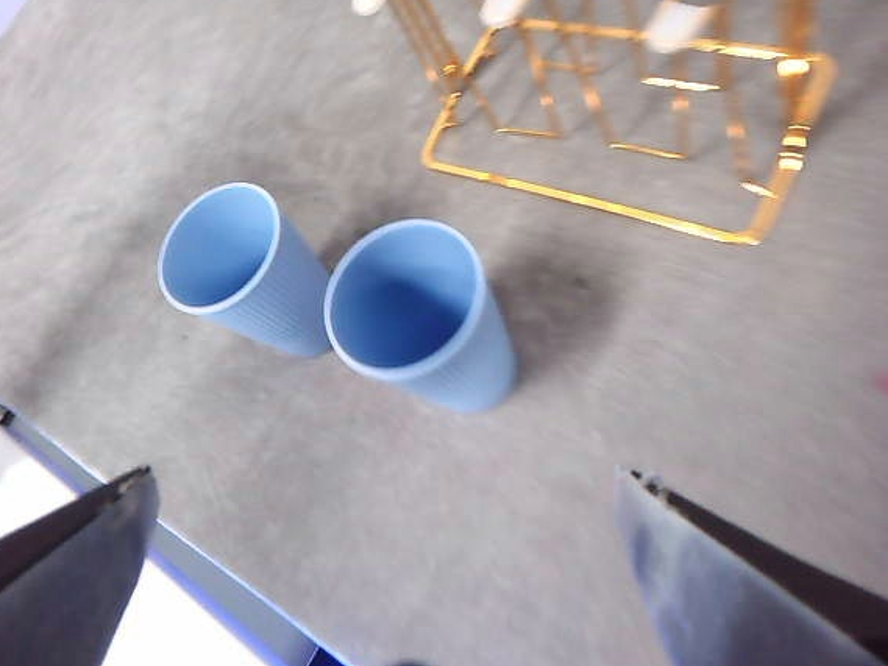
How much more forward travel do the fingers need to be level with the cups near column 236, row 265 in centimetres? Answer: 33.4cm.
the rack near column 623, row 105 less than 52cm from the end effector fingertips Answer: yes
Do we move right or left to line up with the cups near column 236, row 265? Answer: Left for the cups near column 236, row 265.
